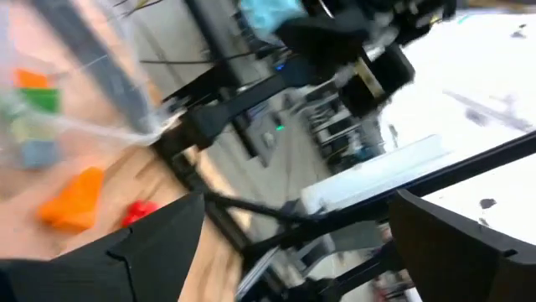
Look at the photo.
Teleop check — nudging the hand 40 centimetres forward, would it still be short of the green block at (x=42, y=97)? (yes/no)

no

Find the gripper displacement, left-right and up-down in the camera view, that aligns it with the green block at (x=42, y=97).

Shift it 32.5 centimetres left and 0.1 centimetres up.

